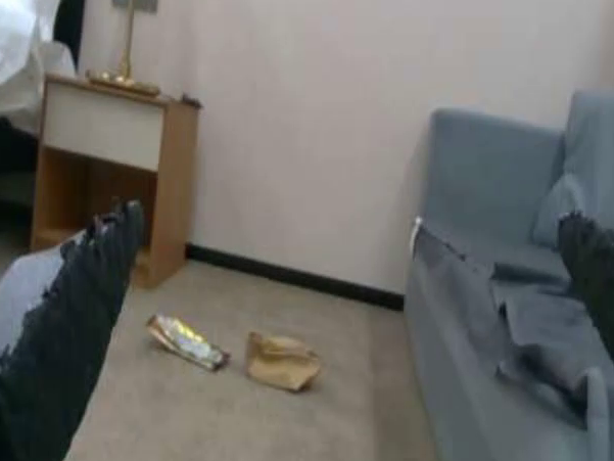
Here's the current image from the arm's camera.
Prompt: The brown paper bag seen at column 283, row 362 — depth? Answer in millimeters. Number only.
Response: 1173

